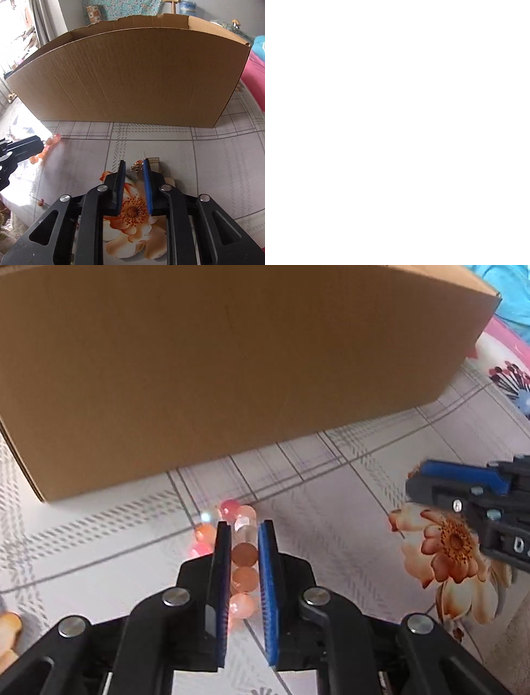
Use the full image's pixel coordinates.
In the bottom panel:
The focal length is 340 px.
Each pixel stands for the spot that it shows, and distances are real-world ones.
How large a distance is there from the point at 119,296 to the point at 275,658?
102 mm

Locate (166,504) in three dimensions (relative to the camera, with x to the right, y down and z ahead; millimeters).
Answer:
(-47, 12, 156)

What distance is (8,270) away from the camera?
53 millimetres

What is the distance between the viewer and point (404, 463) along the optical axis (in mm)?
211

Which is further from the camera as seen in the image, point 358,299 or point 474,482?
point 474,482

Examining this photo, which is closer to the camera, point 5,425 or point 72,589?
point 5,425

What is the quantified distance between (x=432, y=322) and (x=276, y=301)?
107 millimetres

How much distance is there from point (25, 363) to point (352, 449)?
18.1 cm

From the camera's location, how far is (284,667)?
0.224ft

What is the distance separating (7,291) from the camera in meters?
0.057

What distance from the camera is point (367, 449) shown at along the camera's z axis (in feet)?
0.685

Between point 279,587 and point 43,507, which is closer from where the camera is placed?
point 279,587

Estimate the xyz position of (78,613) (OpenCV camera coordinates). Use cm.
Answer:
(-7.7, 5.8, 11.7)

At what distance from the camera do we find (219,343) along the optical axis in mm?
109

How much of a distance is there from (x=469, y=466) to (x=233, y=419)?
14.4 centimetres

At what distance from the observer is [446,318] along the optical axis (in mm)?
155

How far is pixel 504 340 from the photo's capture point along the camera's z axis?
1.245 ft
